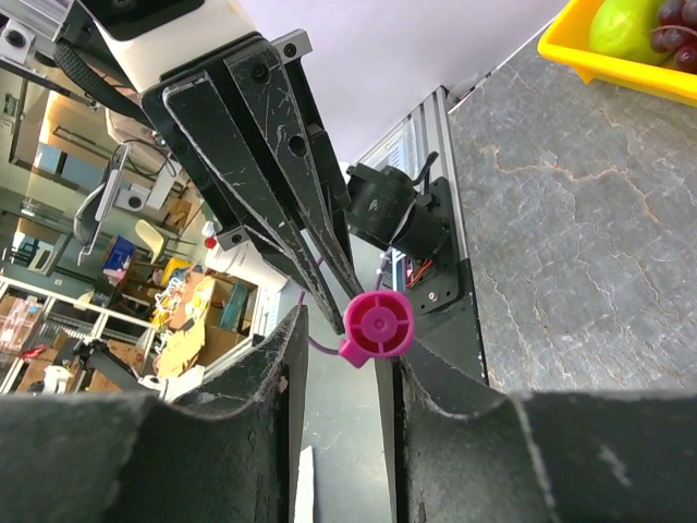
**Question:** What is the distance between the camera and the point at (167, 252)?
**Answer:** 482.2 centimeters

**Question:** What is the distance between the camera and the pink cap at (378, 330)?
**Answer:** 9.3 centimeters

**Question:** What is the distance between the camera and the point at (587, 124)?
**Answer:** 43.9 centimeters

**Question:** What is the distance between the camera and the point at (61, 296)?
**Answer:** 377.0 centimeters

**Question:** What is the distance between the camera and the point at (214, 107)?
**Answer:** 17.4 centimeters

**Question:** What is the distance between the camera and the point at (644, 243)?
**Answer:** 34.5 centimeters

